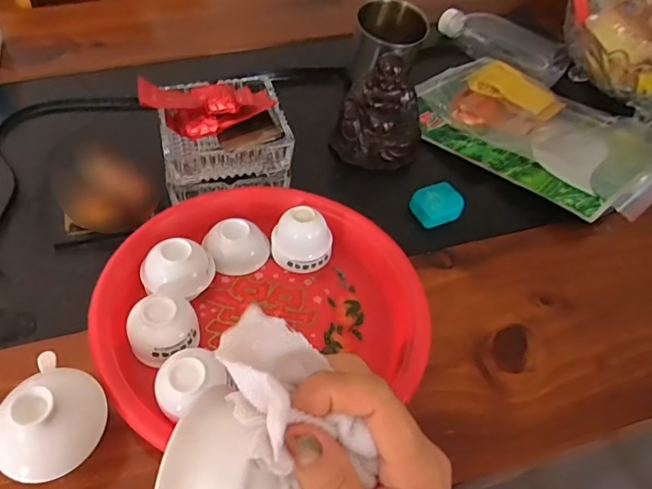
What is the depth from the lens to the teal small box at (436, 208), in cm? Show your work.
Edges: (411, 213), (462, 196)
Real size across the line of sight ≈ 5.3 cm
Size in pixels = √((462 − 411)² + (213 − 196)²) = 54 px
Focal length ≈ 490 px
Depth = focal length × real size / size in pixels = 490 × 5.3 / 54 = 48.1 cm
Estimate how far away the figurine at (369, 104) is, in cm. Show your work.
Edges: (385, 52), (385, 170)
Real size across the line of sight ≈ 12.6 cm
Size in pixels = 170 − 52 = 118 px
Depth = focal length × real size / size in pixels = 490 × 12.6 / 118 = 52.3 cm
